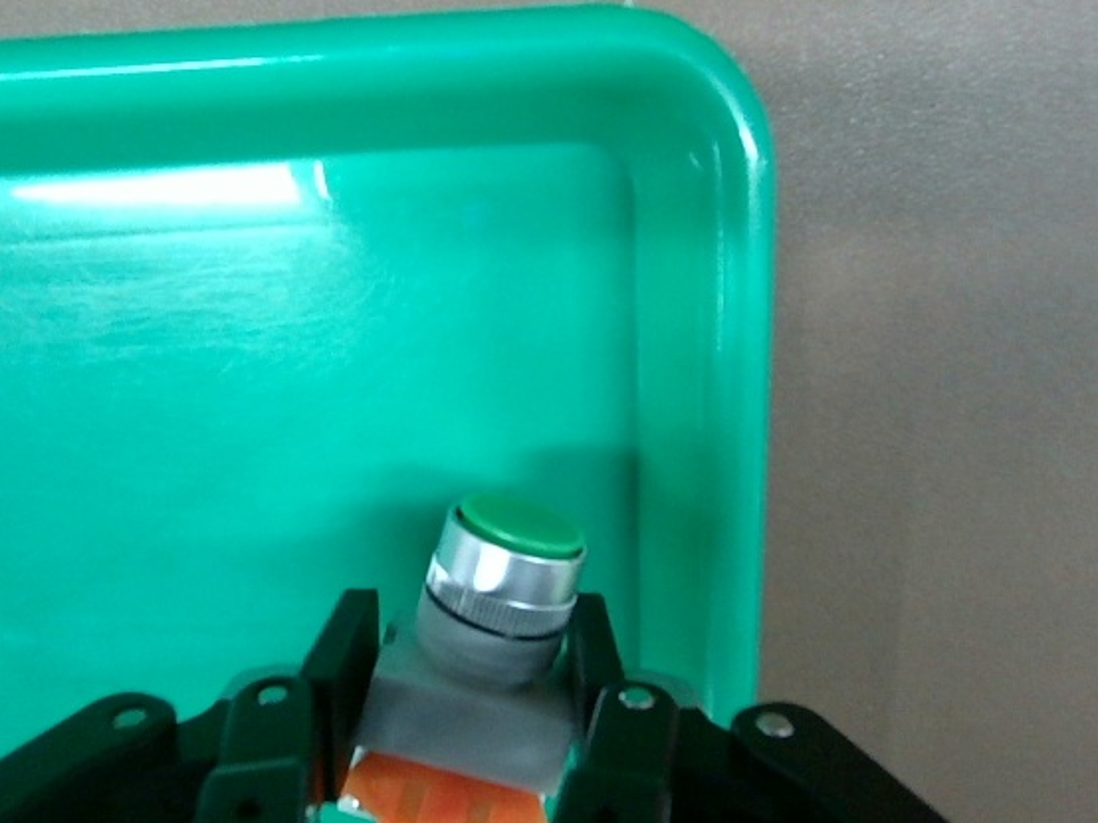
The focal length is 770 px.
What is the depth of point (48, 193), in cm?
15.5
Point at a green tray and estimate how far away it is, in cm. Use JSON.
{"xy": [246, 296], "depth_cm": 16.1}
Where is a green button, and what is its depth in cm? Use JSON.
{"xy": [510, 524], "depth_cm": 14.3}
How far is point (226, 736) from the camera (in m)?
0.11
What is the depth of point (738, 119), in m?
0.13
